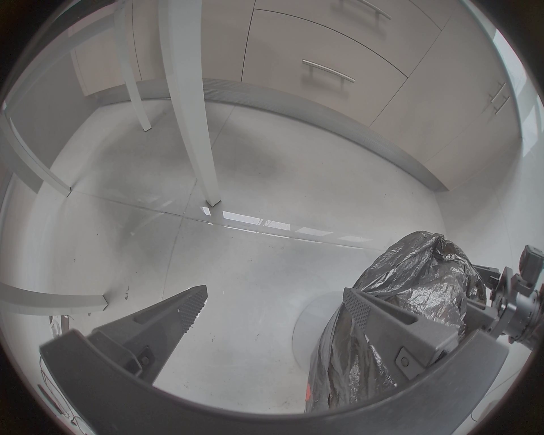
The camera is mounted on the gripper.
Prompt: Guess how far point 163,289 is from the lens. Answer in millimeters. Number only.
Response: 219

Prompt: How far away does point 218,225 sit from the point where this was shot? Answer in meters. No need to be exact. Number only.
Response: 0.29

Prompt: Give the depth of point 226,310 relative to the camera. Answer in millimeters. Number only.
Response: 234

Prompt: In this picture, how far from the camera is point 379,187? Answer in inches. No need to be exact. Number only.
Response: 18

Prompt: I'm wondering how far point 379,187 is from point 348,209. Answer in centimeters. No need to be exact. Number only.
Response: 22

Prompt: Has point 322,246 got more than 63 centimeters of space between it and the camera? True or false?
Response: False

